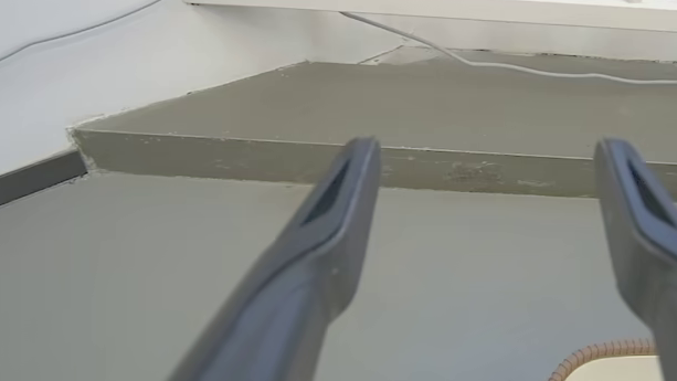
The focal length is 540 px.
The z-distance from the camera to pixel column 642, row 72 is 915 millimeters.
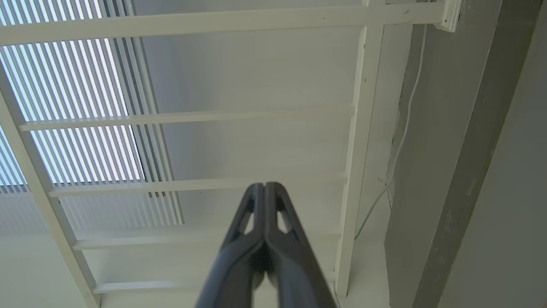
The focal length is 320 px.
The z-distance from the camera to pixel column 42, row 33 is 621 millimeters.
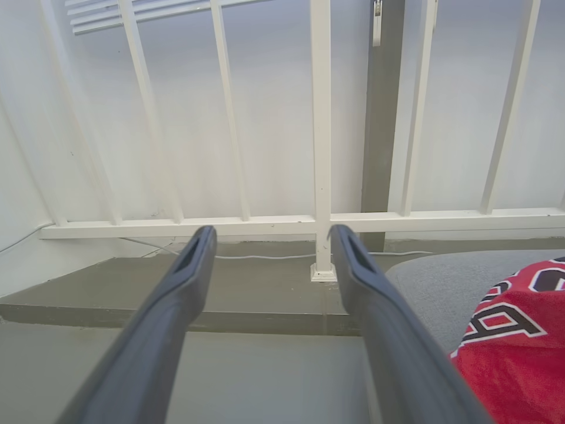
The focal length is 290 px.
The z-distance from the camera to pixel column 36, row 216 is 838 millimeters.
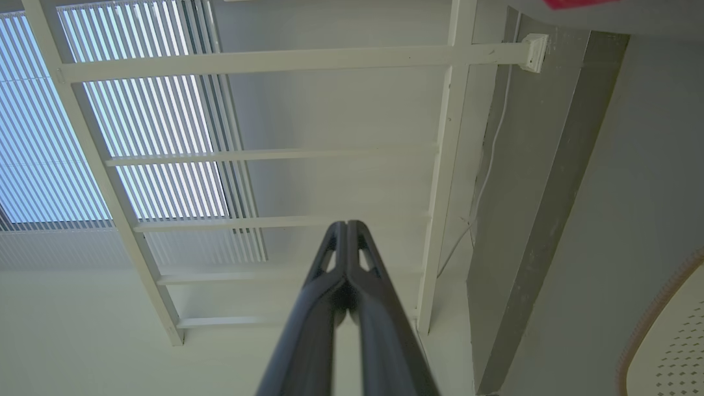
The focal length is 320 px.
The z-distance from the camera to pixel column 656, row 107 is 471 millimeters.
